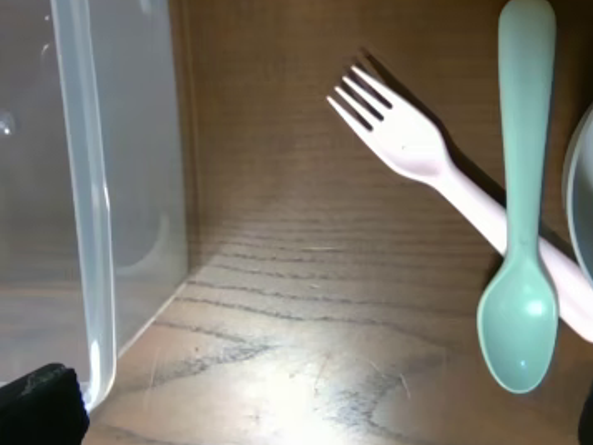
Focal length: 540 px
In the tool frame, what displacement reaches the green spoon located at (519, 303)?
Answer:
Right 8.3 cm; down 5.7 cm; forward 12.3 cm
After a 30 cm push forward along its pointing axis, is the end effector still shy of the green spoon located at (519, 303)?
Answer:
No
